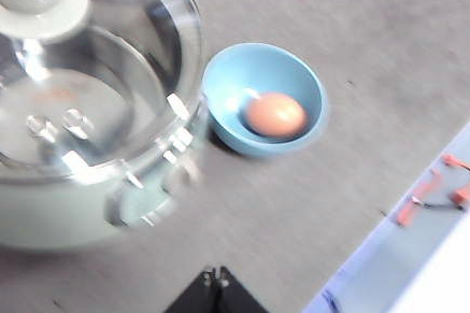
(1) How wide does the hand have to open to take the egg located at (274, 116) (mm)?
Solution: ~62 mm
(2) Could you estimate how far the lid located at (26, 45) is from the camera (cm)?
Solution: ~32.8 cm
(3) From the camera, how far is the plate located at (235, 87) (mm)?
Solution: ~500 mm
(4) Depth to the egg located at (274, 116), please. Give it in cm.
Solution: ~47.4 cm
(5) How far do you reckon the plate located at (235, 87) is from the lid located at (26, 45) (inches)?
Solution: ~8.9 in
